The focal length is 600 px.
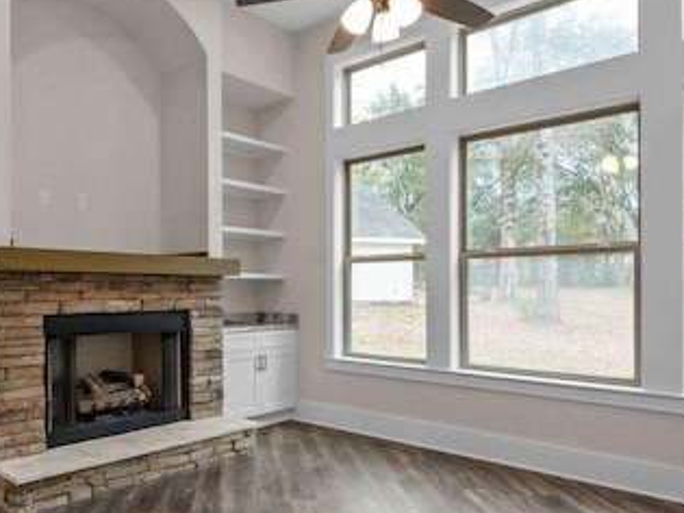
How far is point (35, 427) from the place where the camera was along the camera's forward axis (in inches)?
133

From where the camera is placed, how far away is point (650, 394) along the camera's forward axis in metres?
4.04

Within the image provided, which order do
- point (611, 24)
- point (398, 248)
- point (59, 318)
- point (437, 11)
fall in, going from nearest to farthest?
point (437, 11) < point (59, 318) < point (611, 24) < point (398, 248)

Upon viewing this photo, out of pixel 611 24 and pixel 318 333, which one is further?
pixel 318 333

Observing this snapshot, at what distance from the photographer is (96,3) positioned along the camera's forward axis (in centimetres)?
447

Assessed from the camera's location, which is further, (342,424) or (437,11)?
(342,424)

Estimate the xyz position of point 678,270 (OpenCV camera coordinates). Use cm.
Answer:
(194, 9, 400)

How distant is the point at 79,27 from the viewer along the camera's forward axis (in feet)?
14.4

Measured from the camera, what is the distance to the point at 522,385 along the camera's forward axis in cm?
448

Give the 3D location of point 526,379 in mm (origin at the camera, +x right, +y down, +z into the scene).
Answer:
(1234, 864, 4471)

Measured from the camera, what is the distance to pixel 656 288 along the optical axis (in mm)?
4049

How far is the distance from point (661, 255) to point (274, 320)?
3168mm

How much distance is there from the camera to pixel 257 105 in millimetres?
5988

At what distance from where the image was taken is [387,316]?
5.37 m

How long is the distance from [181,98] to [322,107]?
1350 millimetres

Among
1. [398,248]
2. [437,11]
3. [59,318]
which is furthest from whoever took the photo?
[398,248]

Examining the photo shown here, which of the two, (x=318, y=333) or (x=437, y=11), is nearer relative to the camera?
(x=437, y=11)

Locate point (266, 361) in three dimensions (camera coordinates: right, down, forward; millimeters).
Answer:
(-722, 966, 5400)

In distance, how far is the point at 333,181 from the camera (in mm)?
5555

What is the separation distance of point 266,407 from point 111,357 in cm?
156

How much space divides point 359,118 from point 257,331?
7.02 ft

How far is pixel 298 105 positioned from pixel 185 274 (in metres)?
2.27

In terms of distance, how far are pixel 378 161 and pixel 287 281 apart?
4.65 feet
